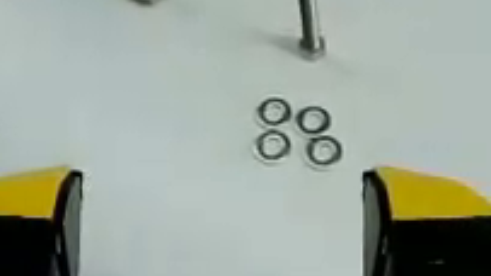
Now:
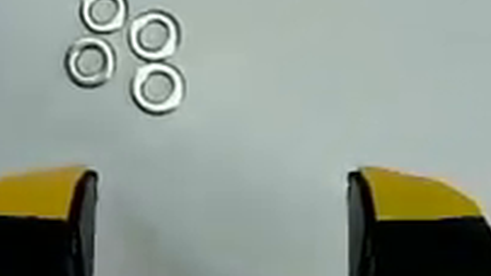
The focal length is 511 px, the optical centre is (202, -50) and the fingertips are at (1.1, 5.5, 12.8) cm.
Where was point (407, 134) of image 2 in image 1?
out of view
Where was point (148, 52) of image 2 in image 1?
[311, 132]
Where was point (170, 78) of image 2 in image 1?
[330, 145]
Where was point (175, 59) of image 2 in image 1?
[331, 133]
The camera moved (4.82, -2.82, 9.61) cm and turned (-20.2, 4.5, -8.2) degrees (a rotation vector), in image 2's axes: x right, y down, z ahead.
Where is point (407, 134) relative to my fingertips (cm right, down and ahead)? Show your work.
Same point in image 1: out of view, so can't triangulate
Estimated depth ≈ 16.0 cm
Right of the camera ≈ 7.1 cm
Down from the camera ≈ 6.4 cm
Offset = (right, down, depth) - fingertips = (7.1, 6.4, 16.0) - (1.1, 5.5, 12.8) = (6.0, 0.9, 3.2) cm
Would closing now pinch that exact spot? no
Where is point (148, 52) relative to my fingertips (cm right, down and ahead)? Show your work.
Same point in image 1: (311, 132)
Lens distortion: significant, but it mostly cancels in the depth
Corrected for the turn = (311, 132) rotated by (20.2, -4.5, 8.2) degrees = (251, -46)
Disparity in x = 251 - 148 = 103 px
Pixels from centre = 251 - 202 = 49 px
Depth = (focal length · move right - pixels from centre · move ahead) / disparity = (511 · 4.82 - 49 · 9.61) / 103 = (2463.02 - 470.89) / 103 = 1992.13 / 103 = 19.3 cm
Right of the camera = (x - centre x) · depth / focal length = (148 - 202) · 19.3 / 511 = -2.0 cm
Down from the camera = (y - centre y) · depth / focal length = (52 - (-50)) · 19.3 / 511 = 3.9 cm
Offset = (right, down, depth) - fingertips = (-2.0, 3.9, 19.3) - (1.1, 5.5, 12.8) = (-3.1, -1.6, 6.5) cm
Would closing now pinch that exact spot? no
